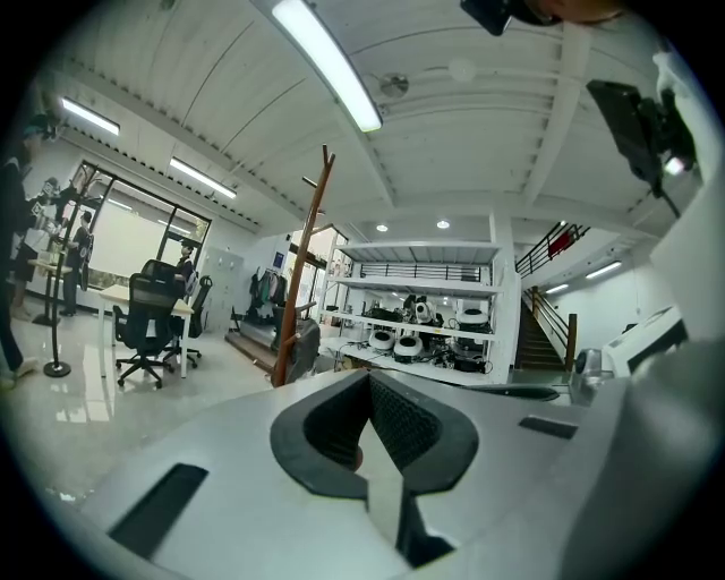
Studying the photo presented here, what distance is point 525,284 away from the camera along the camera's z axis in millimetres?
4973

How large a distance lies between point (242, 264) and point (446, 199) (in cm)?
459.7

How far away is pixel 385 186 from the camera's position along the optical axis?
2050 mm

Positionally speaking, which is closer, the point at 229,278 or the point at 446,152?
the point at 446,152

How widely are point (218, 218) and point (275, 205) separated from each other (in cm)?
173.1

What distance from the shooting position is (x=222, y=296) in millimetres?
3149

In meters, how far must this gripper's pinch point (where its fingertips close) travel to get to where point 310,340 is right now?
0.47

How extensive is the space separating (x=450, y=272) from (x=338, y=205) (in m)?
5.64

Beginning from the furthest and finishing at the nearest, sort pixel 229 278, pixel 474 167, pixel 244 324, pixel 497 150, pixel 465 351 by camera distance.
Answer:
pixel 465 351, pixel 244 324, pixel 229 278, pixel 474 167, pixel 497 150

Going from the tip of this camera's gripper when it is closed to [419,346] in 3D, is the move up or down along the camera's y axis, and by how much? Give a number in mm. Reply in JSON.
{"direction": "down", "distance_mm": 567}

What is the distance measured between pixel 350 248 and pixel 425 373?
1615mm

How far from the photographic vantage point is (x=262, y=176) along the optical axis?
2191 mm

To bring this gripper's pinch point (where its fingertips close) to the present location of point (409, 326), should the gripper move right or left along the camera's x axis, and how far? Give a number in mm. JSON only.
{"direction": "right", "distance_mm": 419}

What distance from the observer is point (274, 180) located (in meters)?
2.31

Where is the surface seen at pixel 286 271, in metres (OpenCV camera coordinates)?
(-2.448, -0.518, 4.950)

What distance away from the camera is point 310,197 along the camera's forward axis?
2.74m

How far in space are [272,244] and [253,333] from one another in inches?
100.06

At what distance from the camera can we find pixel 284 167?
2.01m

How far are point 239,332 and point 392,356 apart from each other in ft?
12.29

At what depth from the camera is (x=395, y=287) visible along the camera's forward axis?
1.92 metres

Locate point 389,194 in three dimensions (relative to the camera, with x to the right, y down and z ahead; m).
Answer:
(0.322, -1.296, 2.170)

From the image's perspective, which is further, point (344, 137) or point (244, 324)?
point (244, 324)

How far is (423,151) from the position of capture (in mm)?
1542

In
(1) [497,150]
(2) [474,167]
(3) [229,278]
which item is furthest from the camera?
(3) [229,278]

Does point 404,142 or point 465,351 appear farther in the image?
point 465,351

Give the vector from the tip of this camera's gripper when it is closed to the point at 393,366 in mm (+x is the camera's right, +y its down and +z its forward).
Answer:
(255, 687, 1406)

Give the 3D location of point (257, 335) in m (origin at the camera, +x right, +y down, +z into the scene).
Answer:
(-2.437, 1.081, 3.408)
